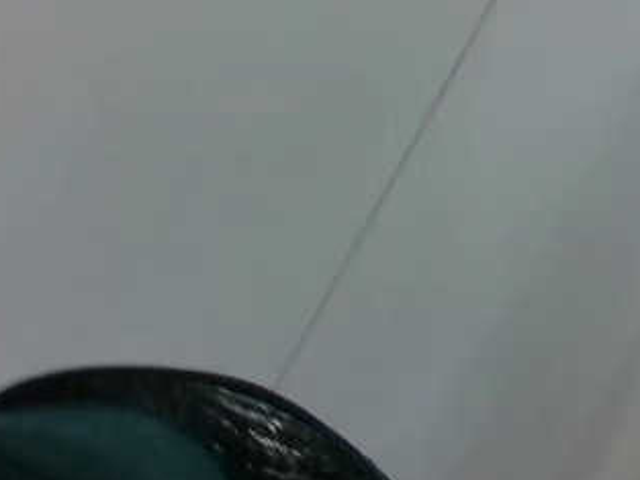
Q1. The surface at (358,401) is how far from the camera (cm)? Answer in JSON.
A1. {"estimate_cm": 87.3}

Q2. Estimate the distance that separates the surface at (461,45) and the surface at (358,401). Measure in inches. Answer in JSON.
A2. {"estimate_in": 10.3}

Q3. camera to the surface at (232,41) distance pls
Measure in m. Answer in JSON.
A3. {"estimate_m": 0.616}

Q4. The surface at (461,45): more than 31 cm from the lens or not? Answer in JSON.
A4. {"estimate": true}

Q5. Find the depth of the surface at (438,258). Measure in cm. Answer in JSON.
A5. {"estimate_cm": 87.2}

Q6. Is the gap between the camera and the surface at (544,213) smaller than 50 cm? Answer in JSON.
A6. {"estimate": false}

